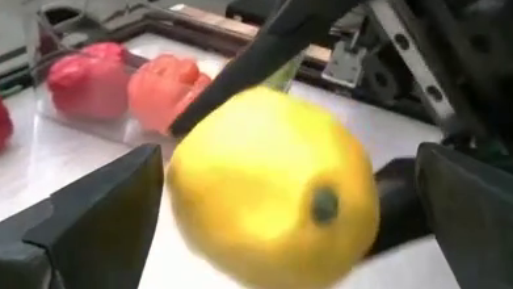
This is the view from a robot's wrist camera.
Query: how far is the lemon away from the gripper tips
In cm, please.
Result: About 1.1 centimetres.
